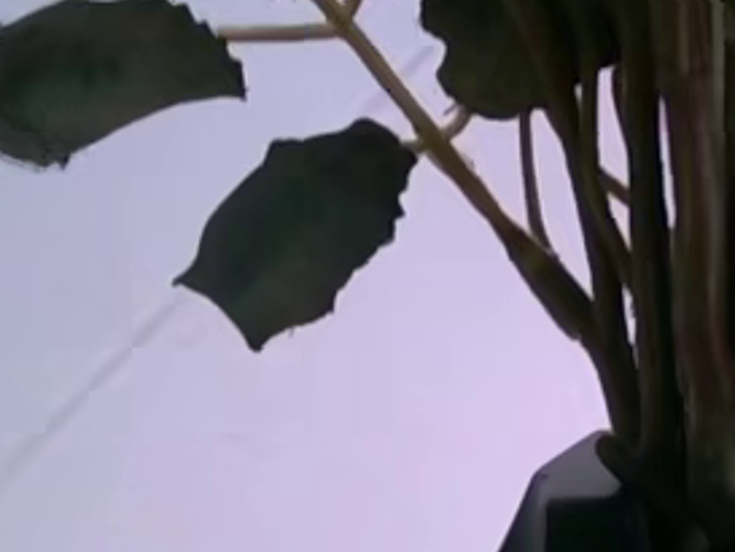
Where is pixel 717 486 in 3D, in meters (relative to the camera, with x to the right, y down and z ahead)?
(0.026, 0.016, 0.076)

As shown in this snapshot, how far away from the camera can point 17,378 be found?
497 millimetres

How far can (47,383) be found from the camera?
499 millimetres

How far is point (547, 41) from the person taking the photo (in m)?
0.09

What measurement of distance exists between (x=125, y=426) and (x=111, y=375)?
0.02 m

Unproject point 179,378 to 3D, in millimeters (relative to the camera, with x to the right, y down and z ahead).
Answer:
(-85, 48, 508)

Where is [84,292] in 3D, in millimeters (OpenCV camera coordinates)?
(-122, 9, 499)

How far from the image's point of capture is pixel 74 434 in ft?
1.65

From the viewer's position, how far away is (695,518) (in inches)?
3.02

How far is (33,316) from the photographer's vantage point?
0.50 m

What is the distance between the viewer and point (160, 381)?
50.7cm

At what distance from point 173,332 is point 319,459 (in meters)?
0.09

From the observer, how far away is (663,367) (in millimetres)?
78

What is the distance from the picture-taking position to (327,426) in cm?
52.0
